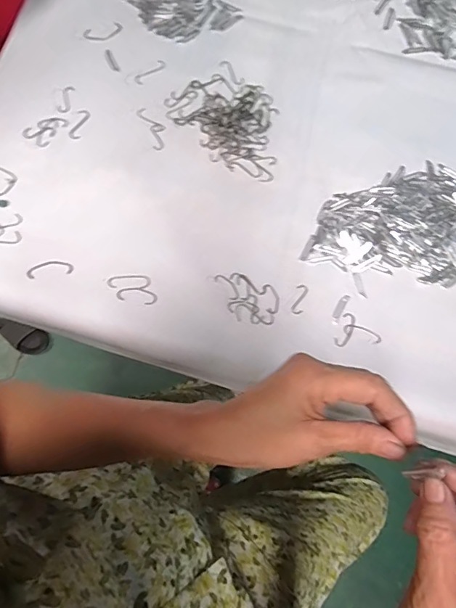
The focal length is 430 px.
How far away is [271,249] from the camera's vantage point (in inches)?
18.32

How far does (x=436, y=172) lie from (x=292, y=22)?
0.257 metres

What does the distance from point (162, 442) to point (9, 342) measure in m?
1.099

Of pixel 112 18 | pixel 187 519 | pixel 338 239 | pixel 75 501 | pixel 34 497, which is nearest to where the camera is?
pixel 34 497

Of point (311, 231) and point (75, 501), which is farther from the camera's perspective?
point (311, 231)

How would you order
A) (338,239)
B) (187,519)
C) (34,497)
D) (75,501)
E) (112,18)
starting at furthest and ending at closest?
(112,18)
(338,239)
(187,519)
(75,501)
(34,497)

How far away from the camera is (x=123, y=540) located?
1.181 feet

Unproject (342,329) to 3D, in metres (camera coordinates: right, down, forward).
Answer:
(0.120, 0.027, 0.447)

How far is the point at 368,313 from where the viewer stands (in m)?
0.450

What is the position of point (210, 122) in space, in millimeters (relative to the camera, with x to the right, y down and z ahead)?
(-20, -212, 499)

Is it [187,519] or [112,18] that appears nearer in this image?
[187,519]

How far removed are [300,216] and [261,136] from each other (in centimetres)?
10.9

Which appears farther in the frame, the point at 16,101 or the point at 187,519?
the point at 16,101

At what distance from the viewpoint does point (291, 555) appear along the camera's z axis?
509 mm

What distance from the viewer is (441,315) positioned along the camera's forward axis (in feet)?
1.470

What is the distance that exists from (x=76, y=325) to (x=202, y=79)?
325mm

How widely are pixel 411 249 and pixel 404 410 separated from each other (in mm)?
260

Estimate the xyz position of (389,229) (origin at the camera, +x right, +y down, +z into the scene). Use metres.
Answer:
(0.175, -0.081, 0.461)

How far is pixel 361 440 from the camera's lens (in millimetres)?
255

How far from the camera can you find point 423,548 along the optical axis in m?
0.206

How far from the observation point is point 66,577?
0.259m

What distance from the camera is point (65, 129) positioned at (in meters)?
0.498

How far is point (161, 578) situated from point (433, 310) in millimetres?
365
